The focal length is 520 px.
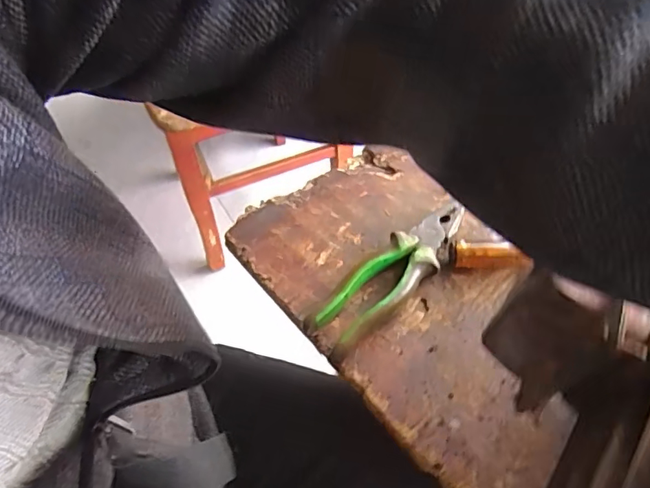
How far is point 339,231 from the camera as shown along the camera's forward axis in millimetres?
508

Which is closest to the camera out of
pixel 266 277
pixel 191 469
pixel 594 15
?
pixel 594 15

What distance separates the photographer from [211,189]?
1105mm

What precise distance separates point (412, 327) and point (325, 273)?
9.1 centimetres

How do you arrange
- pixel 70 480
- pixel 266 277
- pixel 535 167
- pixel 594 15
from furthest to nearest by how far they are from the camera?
pixel 266 277
pixel 70 480
pixel 535 167
pixel 594 15

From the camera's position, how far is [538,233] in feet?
0.625

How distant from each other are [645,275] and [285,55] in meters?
0.144

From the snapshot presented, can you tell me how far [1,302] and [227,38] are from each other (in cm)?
11.9

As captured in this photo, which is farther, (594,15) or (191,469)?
(191,469)

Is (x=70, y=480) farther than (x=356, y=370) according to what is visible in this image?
No

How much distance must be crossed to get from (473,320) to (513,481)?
0.124m

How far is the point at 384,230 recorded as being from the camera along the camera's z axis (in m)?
0.496

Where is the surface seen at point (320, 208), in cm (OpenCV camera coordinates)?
(-0.5, -3.7, 52.9)

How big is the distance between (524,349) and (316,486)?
0.804 feet

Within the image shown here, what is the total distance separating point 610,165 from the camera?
0.158 meters

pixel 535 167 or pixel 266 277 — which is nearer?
pixel 535 167

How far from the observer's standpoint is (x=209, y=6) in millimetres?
174

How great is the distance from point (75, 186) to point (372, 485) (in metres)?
0.355

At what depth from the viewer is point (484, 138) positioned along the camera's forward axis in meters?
0.185

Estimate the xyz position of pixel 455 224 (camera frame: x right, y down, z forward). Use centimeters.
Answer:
(12.0, -1.9, 48.9)

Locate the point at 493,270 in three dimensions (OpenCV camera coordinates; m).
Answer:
(0.148, 0.023, 0.468)

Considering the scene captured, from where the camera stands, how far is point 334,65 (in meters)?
0.194

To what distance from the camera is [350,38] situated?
0.183 metres
